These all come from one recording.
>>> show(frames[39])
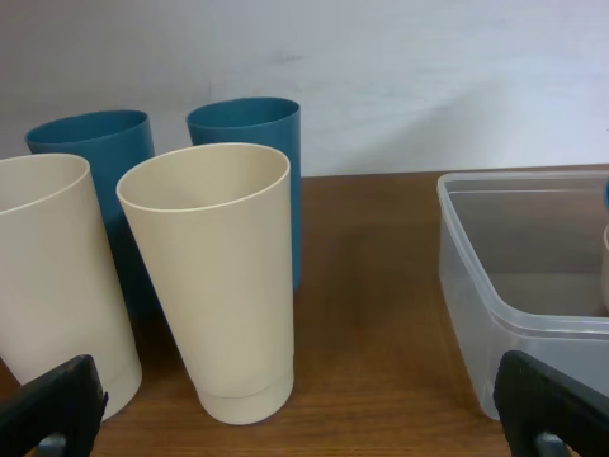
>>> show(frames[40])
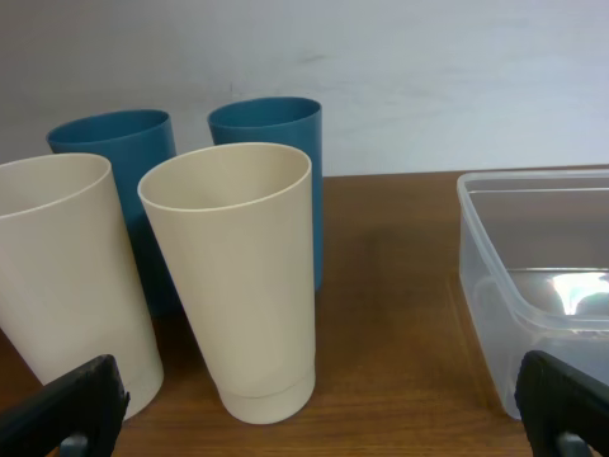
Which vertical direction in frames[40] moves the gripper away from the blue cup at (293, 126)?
Down.
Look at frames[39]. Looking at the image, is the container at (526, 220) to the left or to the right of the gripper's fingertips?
Right.
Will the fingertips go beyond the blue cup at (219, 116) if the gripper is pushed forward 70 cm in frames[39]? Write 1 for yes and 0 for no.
1
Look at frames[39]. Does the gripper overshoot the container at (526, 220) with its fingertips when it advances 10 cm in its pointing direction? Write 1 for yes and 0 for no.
0
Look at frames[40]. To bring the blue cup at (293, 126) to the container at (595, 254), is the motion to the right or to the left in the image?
Right.
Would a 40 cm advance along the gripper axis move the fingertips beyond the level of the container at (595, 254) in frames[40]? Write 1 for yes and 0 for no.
1
